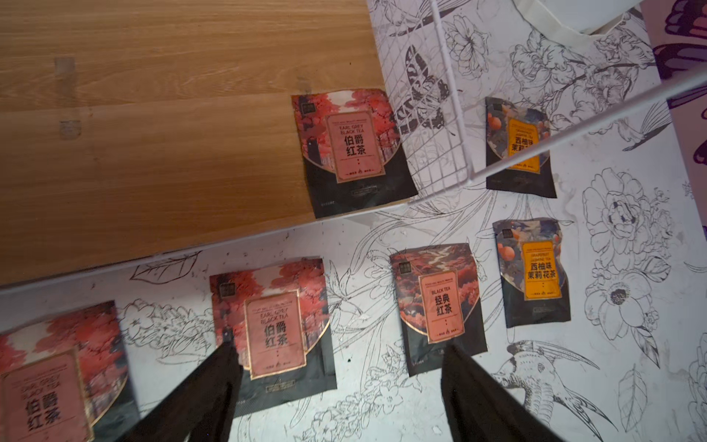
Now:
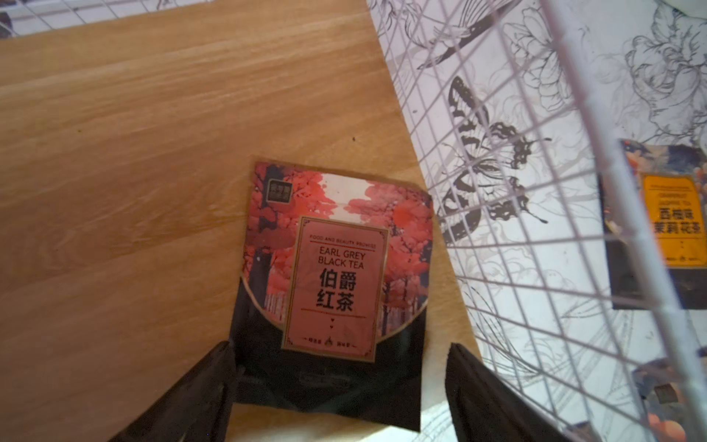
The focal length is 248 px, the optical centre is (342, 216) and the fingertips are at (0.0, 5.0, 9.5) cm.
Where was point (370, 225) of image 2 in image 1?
[360, 110]
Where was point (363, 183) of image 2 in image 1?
[350, 92]
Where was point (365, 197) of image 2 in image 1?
[352, 98]
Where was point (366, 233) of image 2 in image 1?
[360, 114]
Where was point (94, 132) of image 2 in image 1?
[207, 28]
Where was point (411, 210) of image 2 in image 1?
[377, 98]
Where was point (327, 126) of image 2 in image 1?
[336, 53]
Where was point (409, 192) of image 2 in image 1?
[373, 90]
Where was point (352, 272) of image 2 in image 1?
[359, 134]
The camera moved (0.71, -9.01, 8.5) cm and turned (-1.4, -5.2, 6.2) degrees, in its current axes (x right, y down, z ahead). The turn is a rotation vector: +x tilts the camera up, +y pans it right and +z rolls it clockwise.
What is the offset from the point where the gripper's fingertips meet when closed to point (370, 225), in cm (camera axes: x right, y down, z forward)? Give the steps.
Same point in image 1: (360, 110)
Lens distortion: small, but non-square pixels can throw off triangulation
Estimated depth ~ 10.4 cm
Right of the camera = (x - centre x) * depth / focal length = (370 - 342) * 10.4 / 248 = 1.2 cm
Down from the camera = (y - centre y) * depth / focal length = (225 - 216) * 10.4 / 248 = 0.4 cm
From the fingertips = (right, down, depth) - fingertips = (1.2, 0.4, 10.4) - (0.0, 5.0, 9.5) = (1.2, -4.6, 0.9) cm
Between the fingers? no
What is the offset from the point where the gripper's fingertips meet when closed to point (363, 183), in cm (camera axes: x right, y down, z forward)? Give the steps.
Same point in image 1: (350, 92)
Lens distortion: small, but non-square pixels can throw off triangulation
Estimated depth ~ 10.8 cm
Right of the camera = (x - centre x) * depth / focal length = (363 - 342) * 10.8 / 248 = 0.9 cm
Down from the camera = (y - centre y) * depth / focal length = (183 - 216) * 10.8 / 248 = -1.4 cm
From the fingertips = (right, down, depth) - fingertips = (0.9, -1.4, 10.8) - (0.0, 5.0, 9.5) = (0.9, -6.4, 1.3) cm
Between the fingers? no
